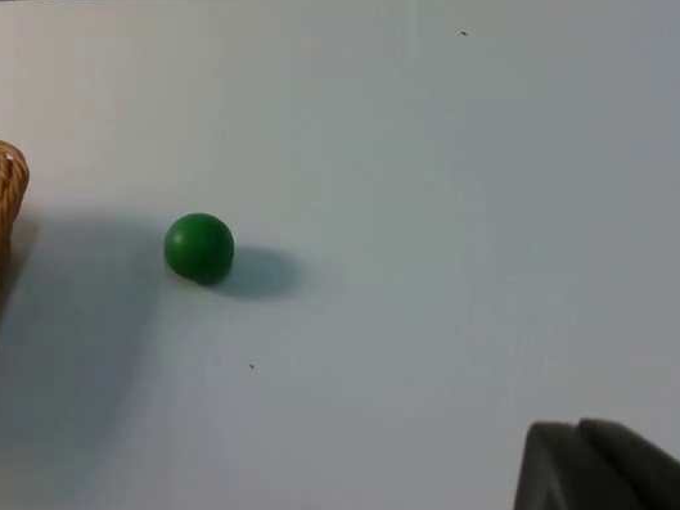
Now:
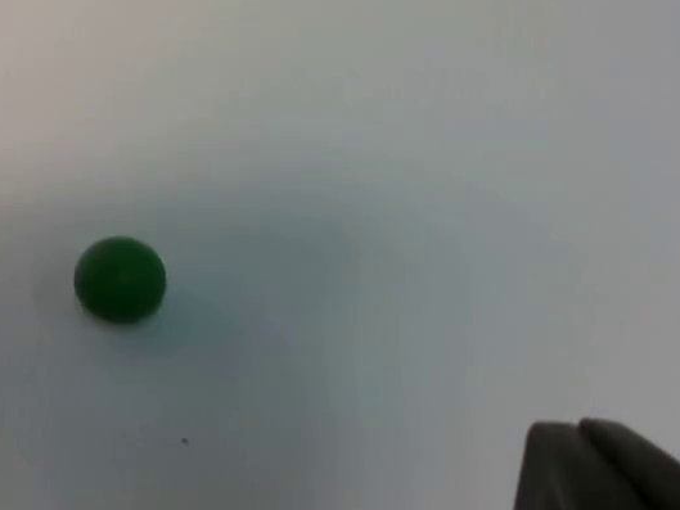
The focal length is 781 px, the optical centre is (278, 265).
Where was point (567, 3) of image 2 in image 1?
[551, 54]
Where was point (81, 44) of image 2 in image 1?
[163, 100]
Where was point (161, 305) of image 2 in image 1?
[231, 270]
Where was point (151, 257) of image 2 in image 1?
[222, 228]
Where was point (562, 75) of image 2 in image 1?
[549, 103]
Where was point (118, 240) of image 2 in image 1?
[198, 216]
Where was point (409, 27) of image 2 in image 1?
[423, 76]
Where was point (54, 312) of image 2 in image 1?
[147, 280]
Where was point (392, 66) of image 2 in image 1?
[410, 103]
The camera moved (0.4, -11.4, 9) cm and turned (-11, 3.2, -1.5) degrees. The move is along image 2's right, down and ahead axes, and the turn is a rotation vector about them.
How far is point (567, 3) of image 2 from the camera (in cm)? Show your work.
Same point in image 1: (551, 54)
Lens distortion: small
Without the rotation = (551, 54) rotated by (11, -3.2, 1.5) degrees = (528, -105)
Shift in y = -105 - 3 = -108 px
Pixels from centre = -105 - 265 = -370 px
Depth = (focal length × move down - pixels from centre × move ahead) / shift = (781 × (-11.4) - (-370) × 9) / (-108) = (-8903.4 - (-3330)) / (-108) = -5573.4 / (-108) = 51.6 cm
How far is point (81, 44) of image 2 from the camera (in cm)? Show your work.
Same point in image 1: (163, 100)
Lens distortion: small
Without the rotation = (163, 100) rotated by (11, -3.2, 1.5) degrees = (116, -72)
Shift in y = -72 - 44 = -116 px
Pixels from centre = -72 - 265 = -337 px
Depth = (focal length × move down - pixels from centre × move ahead) / shift = (781 × (-11.4) - (-337) × 9) / (-116) = (-8903.4 - (-3033)) / (-116) = -5870.4 / (-116) = 50.6 cm
